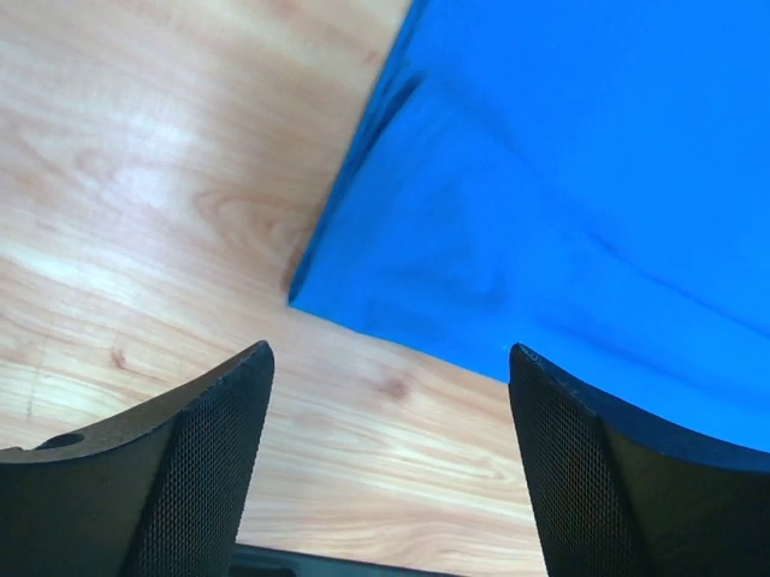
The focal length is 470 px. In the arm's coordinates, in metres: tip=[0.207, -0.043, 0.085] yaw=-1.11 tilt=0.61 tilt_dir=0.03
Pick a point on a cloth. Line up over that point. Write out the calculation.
Cloth: at (551, 186)
Where the gripper would land: (346, 287)
Error right in the picture ≈ 0.103 m
Error up in the picture ≈ 0.044 m
Picture right, in the arm's axes = (cos(yaw), sin(yaw)) = (cos(-1.11), sin(-1.11)) = (0.445, -0.896)
Picture up, in the arm's axes = (-sin(yaw), cos(yaw)) = (0.896, 0.445)
Move = error right × picture right + error up × picture up = 0.103 × (0.445, -0.896) + 0.044 × (0.896, 0.445) = (0.085, -0.073) m
New position = tip + move = (0.207, -0.043) + (0.085, -0.073) = (0.292, -0.116) m
Length of the move = √(0.085² + (-0.073)²) = 0.112 m
Lined up before moving (within 0.02 m)? 0.112 ≥ 0.02, so no
